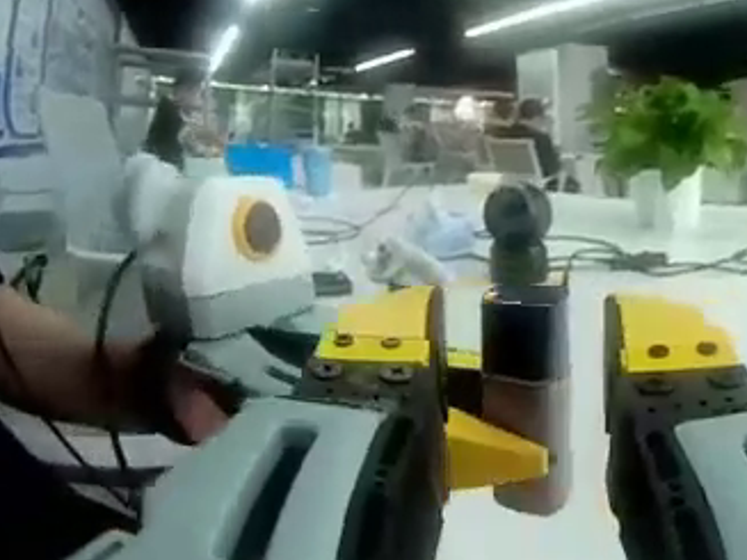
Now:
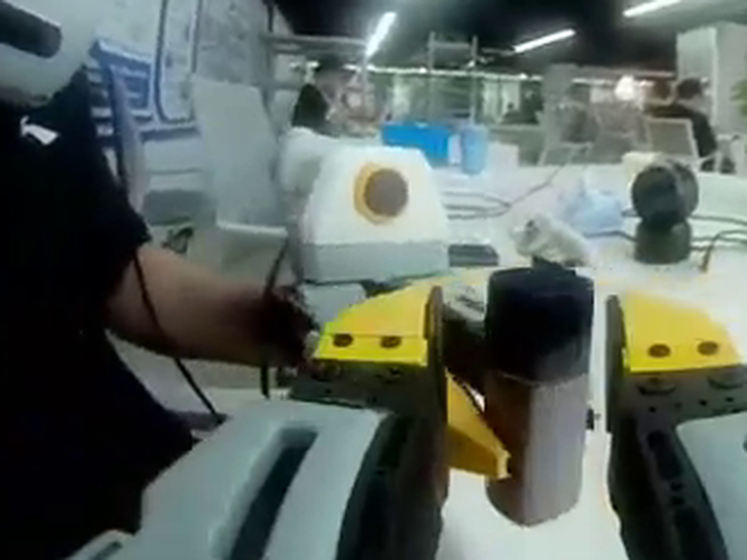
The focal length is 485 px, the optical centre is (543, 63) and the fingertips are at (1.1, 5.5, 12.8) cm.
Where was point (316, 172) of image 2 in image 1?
[191, 204]
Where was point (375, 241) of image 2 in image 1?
[259, 278]
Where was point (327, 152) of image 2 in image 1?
[197, 181]
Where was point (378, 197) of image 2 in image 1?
[256, 233]
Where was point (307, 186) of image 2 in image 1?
[182, 219]
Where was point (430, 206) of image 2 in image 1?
[295, 236]
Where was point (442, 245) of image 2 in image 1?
[307, 275]
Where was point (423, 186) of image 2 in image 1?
[288, 215]
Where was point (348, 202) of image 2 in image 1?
[227, 237]
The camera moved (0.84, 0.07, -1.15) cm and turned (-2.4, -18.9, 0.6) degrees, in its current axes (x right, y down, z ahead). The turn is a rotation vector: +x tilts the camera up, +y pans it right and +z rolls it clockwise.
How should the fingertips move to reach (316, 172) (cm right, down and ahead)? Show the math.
Match in image 1: (191, 204)
Lens distortion: too large to triangulate
Depth ~ 20.0 cm
Right of the camera ~ -10.4 cm
Down from the camera ~ 5.0 cm
From the fingertips = (right, down, depth) - fingertips = (-10.4, 5.0, 20.0) - (1.1, 5.5, 12.8) = (-11.5, -0.5, 7.2) cm
Between the fingers? no
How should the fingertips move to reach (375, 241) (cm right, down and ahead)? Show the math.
Match in image 1: (259, 278)
Lens distortion: too large to triangulate
Depth ~ 20.2 cm
Right of the camera ~ -7.7 cm
Down from the camera ~ 8.2 cm
From the fingertips = (right, down, depth) - fingertips = (-7.7, 8.2, 20.2) - (1.1, 5.5, 12.8) = (-8.8, 2.7, 7.4) cm
Between the fingers? no
